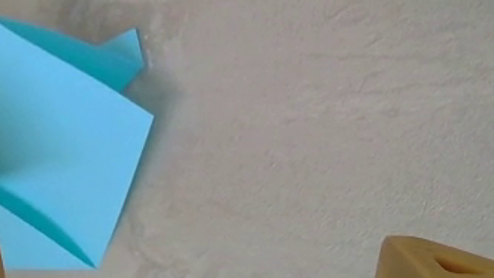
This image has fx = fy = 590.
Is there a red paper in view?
No

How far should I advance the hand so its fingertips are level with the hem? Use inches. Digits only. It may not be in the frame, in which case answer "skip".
skip

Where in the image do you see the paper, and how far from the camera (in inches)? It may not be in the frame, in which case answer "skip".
(58,145), 11.4 inches

